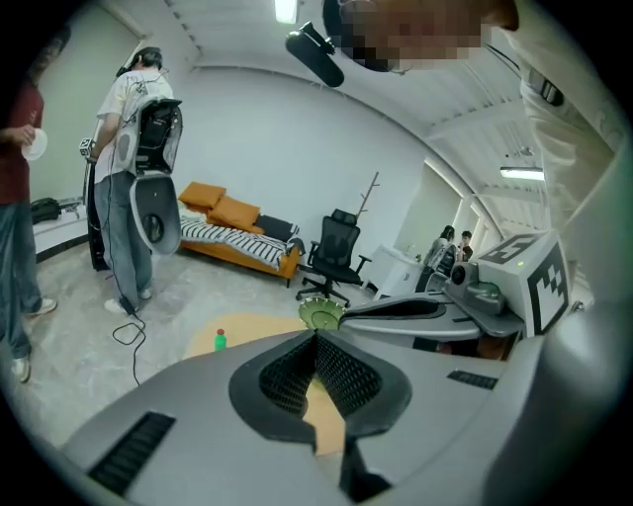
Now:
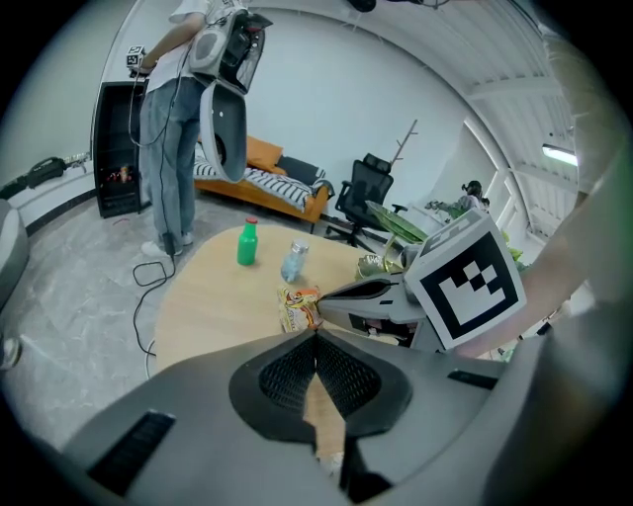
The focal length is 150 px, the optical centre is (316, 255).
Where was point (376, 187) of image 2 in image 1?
[344, 239]
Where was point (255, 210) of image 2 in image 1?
[236, 268]
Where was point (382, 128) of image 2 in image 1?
[348, 184]
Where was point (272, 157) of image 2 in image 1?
[250, 217]
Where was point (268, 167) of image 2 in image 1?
[246, 227]
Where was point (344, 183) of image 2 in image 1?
[313, 243]
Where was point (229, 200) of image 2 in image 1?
[212, 256]
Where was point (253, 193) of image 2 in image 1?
[232, 254]
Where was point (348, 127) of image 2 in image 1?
[317, 186]
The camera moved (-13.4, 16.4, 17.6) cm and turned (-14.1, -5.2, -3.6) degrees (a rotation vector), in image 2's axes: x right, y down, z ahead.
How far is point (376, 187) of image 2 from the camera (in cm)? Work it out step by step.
Match in image 1: (344, 239)
Lens distortion: too large to triangulate
Estimated depth ≈ 161.4 cm
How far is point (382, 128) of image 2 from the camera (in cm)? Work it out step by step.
Match in image 1: (348, 184)
Lens distortion: too large to triangulate
Estimated depth ≈ 151.0 cm
